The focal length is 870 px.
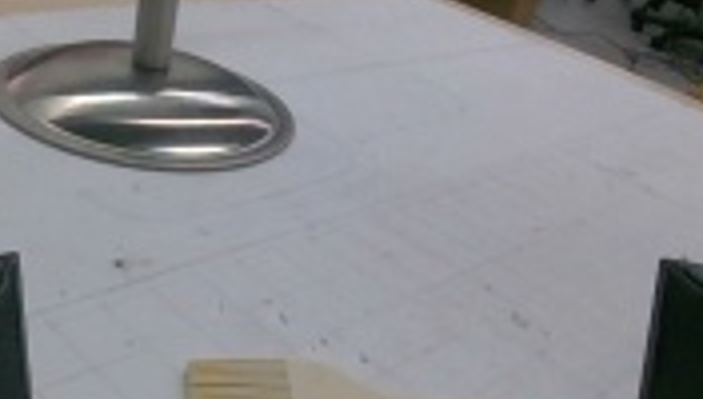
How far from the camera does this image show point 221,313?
282 millimetres

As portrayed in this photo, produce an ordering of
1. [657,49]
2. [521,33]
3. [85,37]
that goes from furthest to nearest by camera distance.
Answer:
[657,49]
[521,33]
[85,37]

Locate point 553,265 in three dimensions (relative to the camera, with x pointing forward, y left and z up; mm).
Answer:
(373, -83, -28)

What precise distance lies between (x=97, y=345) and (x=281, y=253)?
92 mm

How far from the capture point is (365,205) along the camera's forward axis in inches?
15.00

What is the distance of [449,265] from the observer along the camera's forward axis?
35.0 cm

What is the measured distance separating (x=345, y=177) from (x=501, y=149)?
4.53 inches

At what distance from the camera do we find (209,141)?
1.268 feet

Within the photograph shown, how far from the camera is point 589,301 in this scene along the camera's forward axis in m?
0.353

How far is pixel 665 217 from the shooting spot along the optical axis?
1.482 feet

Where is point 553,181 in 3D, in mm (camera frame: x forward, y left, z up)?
(459, -101, 8)

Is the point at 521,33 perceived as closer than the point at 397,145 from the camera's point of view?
No

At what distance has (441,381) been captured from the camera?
0.921ft

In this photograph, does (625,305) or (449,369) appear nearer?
(449,369)

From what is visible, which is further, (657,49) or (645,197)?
(657,49)

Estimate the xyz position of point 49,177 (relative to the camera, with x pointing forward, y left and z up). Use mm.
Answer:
(334, 120, 9)

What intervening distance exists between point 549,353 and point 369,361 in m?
0.070

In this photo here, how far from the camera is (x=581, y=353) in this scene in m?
0.317

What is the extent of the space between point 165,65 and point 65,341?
19.8 centimetres

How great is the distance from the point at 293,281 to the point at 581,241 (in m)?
0.153

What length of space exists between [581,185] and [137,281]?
262mm

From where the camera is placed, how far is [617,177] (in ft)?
1.593

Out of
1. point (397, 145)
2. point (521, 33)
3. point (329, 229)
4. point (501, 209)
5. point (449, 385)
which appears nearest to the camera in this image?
point (449, 385)
